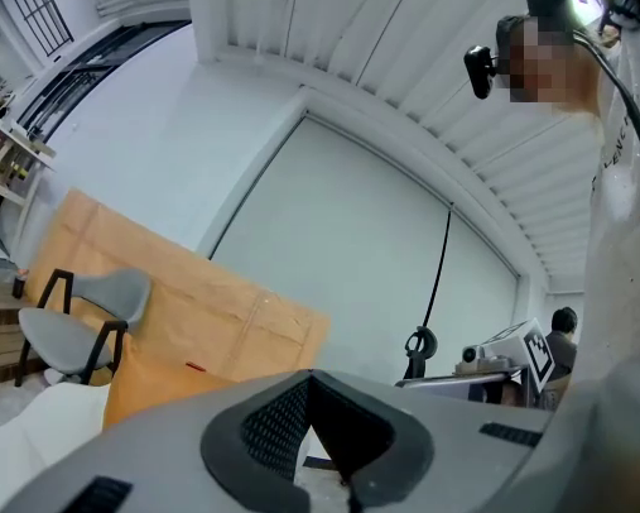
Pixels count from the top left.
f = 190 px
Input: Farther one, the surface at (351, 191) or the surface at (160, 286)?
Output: surface at (351, 191)
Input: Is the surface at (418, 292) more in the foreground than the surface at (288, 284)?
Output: No.
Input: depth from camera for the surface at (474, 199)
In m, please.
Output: 1.6
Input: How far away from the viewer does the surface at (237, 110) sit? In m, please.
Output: 1.2
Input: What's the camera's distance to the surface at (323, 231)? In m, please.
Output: 1.4
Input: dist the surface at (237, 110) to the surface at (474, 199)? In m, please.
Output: 2.3
